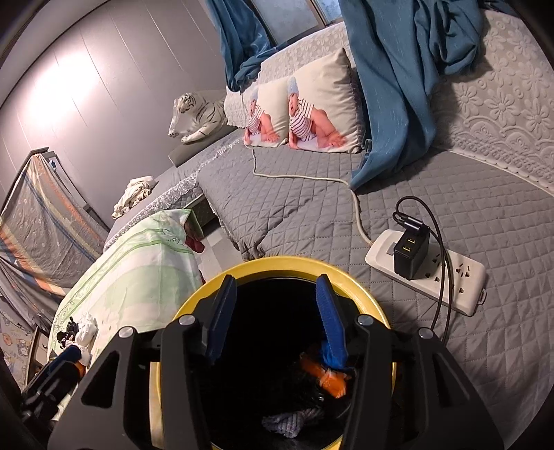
the grey quilted bed located at (312, 208) range from camera	20 in
pixel (442, 294)–the grey quilted bed located at (312, 208) distance	14 in
range to pixel (181, 93)	71 in
pixel (353, 78) vs pixel (382, 239) farther	Pixel (353, 78)
pixel (211, 250) rearward offset from pixel (442, 294)	46 in
pixel (448, 176) distance from lens	16 in
pixel (192, 297) camera depth	11 in
